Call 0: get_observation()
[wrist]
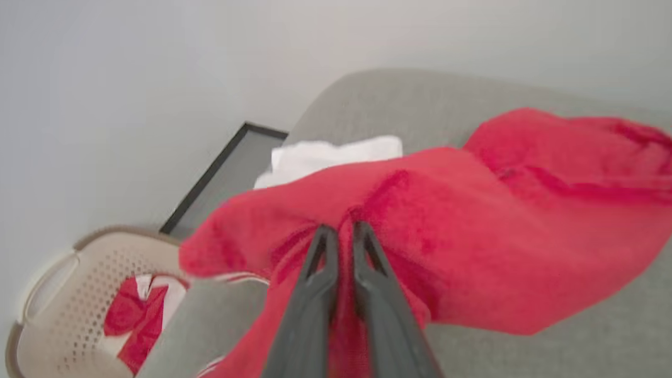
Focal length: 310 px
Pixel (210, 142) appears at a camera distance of 73 cm.
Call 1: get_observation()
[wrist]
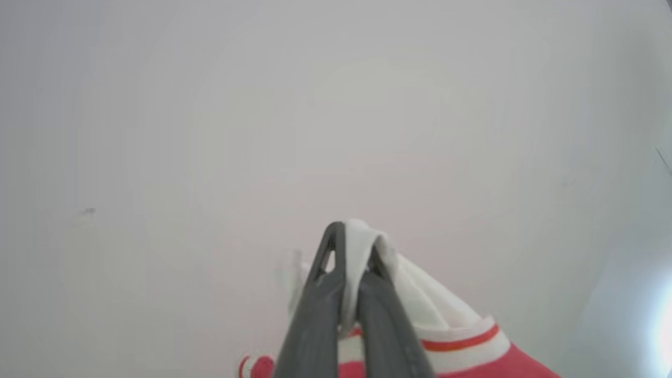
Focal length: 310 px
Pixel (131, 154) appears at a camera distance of 27 cm.
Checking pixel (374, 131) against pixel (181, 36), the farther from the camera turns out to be pixel (374, 131).
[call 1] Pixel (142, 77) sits 26 cm from the camera.
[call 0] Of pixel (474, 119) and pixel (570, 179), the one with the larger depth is pixel (474, 119).
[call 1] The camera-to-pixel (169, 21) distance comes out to 26 cm.
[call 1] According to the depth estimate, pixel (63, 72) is 24 cm from the camera.
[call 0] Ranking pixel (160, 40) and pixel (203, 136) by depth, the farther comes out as pixel (203, 136).
